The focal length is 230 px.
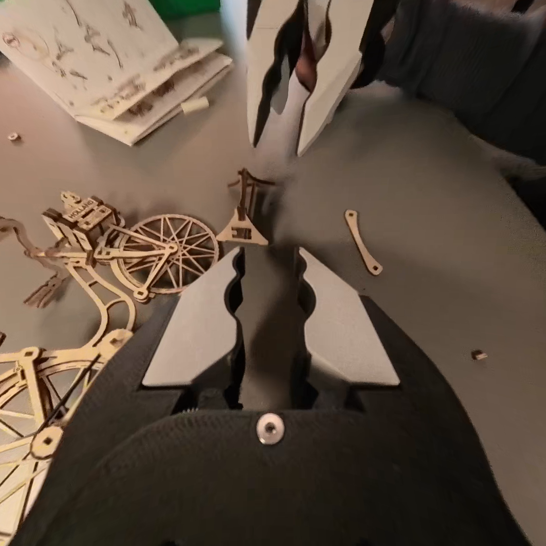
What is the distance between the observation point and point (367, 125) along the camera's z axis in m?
0.225

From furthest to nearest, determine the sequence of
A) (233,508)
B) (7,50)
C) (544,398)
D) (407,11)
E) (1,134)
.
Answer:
1. (1,134)
2. (7,50)
3. (407,11)
4. (544,398)
5. (233,508)

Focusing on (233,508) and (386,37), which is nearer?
(233,508)

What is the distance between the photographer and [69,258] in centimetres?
14.5

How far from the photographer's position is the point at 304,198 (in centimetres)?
19.2

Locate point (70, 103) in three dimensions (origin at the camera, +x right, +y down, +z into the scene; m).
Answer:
(-0.210, -0.175, 0.237)

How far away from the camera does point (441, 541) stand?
1.45 inches

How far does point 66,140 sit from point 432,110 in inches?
14.56

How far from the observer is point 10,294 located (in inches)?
6.51

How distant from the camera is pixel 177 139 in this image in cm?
22.6

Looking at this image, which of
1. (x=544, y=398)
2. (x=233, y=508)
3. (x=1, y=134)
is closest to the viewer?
(x=233, y=508)

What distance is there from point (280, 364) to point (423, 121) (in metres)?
0.263

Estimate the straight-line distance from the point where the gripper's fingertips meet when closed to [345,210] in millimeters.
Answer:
77

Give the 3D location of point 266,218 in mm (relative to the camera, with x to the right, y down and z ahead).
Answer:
(-5, -44, 185)

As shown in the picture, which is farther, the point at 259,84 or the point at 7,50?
the point at 7,50

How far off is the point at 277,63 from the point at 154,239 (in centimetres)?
14.6

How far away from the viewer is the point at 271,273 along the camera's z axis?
16.7 centimetres

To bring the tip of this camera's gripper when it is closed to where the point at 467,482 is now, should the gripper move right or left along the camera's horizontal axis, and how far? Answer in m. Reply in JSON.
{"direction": "right", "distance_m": 0.039}

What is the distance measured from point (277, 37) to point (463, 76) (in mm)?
178

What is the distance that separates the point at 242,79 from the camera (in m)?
0.262

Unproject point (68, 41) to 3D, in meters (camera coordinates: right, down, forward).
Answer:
(-0.206, -0.232, 0.230)

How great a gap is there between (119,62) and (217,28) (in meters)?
0.144

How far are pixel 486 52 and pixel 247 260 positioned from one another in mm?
265

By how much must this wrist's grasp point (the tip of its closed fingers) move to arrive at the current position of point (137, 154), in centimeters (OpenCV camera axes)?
(-12.9, -9.8, 6.7)

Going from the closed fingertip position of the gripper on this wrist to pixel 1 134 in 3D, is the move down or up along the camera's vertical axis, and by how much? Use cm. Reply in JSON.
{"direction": "up", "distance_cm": 12.7}

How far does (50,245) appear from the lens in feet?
0.595

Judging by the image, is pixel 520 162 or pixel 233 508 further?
pixel 520 162
